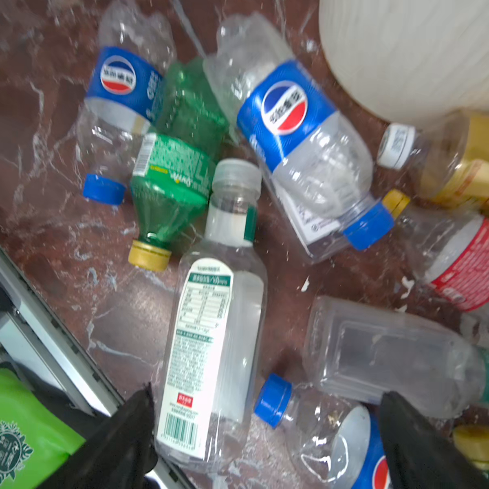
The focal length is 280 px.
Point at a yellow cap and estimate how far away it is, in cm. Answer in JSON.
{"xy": [148, 257], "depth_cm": 21.4}
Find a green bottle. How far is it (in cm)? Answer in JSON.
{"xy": [179, 155], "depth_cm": 20.5}
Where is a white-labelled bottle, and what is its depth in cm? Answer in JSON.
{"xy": [374, 350], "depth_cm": 17.6}
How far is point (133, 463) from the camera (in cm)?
8.1
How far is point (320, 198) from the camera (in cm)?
17.1
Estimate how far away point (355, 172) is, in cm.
16.4
